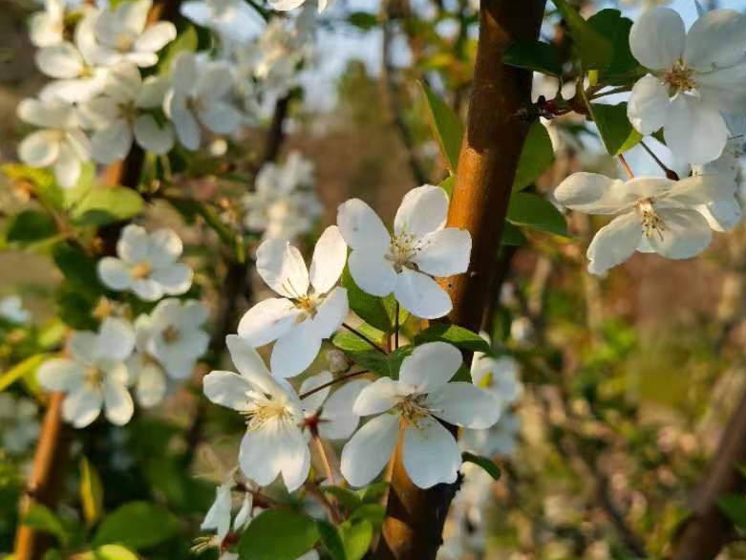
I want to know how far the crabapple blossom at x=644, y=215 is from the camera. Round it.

14in

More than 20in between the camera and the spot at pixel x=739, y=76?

No

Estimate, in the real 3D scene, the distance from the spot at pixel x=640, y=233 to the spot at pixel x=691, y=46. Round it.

2in

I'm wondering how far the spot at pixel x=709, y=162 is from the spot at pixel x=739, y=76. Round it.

1in

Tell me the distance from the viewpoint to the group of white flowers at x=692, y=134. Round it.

13in

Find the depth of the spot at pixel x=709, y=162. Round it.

13in

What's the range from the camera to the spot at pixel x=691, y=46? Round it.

13in

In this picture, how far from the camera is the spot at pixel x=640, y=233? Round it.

14in

